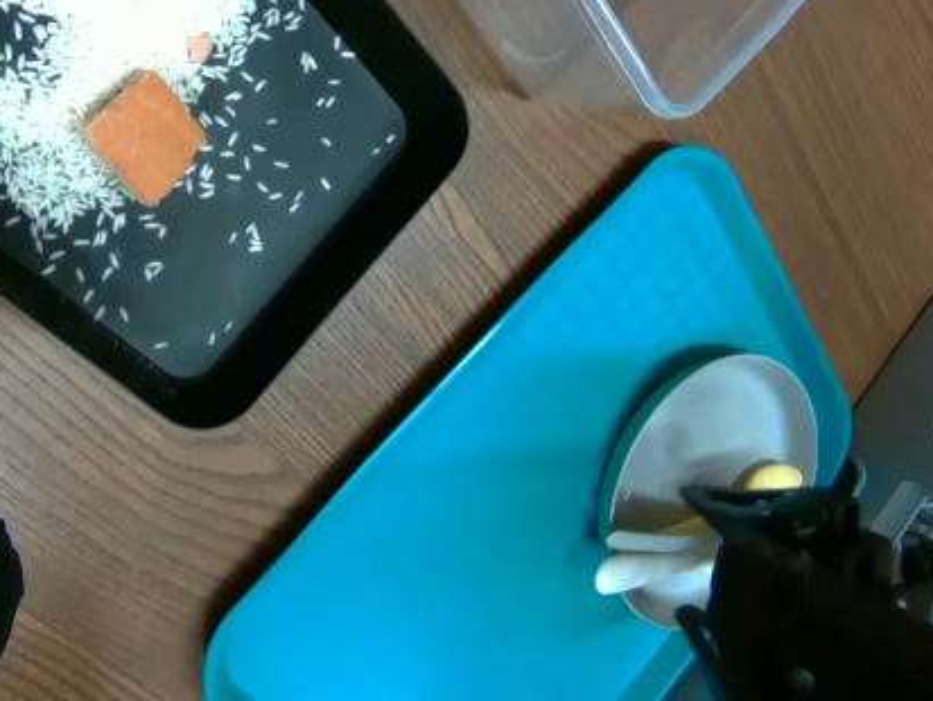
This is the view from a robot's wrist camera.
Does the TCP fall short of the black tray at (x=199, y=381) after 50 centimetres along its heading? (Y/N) N
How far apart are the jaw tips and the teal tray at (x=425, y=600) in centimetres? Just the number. 34.8
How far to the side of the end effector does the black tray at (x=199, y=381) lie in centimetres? 7.6 to the left
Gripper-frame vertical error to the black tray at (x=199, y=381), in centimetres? 11.0 down
